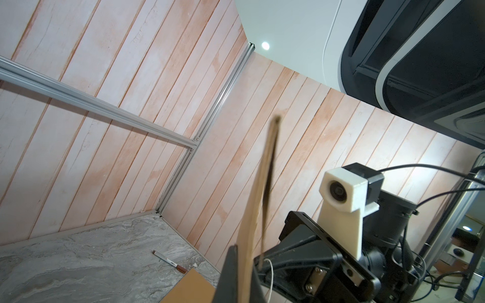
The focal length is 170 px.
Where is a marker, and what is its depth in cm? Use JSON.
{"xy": [157, 254], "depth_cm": 61.0}
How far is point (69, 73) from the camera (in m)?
0.38
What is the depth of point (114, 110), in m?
0.47
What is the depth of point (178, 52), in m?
0.58
